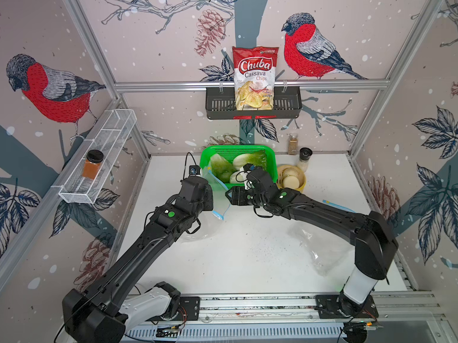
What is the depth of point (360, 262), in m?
0.484
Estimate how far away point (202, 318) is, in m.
0.730
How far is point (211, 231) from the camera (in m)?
0.885
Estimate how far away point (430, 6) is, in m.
0.733
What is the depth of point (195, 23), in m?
0.805
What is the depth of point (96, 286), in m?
0.406
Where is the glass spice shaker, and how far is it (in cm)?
(293, 139), 120.4 cm
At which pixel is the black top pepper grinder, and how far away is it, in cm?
(305, 153), 108.1 cm
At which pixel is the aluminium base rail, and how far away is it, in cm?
(263, 317), 73.6 cm
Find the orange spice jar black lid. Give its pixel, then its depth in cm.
(94, 157), 67.3 cm
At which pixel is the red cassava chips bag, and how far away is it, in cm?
(254, 66), 86.4 cm
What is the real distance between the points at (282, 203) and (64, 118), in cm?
75.7
